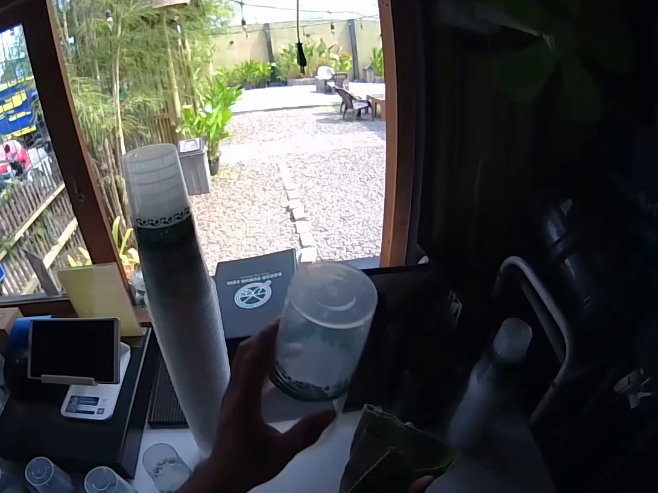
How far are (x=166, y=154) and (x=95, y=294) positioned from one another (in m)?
0.626

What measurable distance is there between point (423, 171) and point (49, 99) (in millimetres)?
847

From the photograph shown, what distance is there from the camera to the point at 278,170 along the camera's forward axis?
5019 mm

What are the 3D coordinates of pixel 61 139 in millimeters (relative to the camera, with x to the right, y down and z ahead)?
(-584, -257, 652)

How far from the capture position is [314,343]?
0.321 meters

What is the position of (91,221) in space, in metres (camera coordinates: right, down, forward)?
(-0.579, -0.066, 0.777)

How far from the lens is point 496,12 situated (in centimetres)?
57.5

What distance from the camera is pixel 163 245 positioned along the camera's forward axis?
35.7 centimetres

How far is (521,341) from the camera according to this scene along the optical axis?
1.693 ft

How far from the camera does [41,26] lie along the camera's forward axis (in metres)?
0.504

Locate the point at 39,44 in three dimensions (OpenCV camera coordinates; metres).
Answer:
(-0.582, -0.459, 0.526)

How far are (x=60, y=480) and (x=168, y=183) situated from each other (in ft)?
1.808

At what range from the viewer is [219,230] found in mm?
3668

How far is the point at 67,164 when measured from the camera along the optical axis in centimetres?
68.5

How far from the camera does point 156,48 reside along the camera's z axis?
3.526m
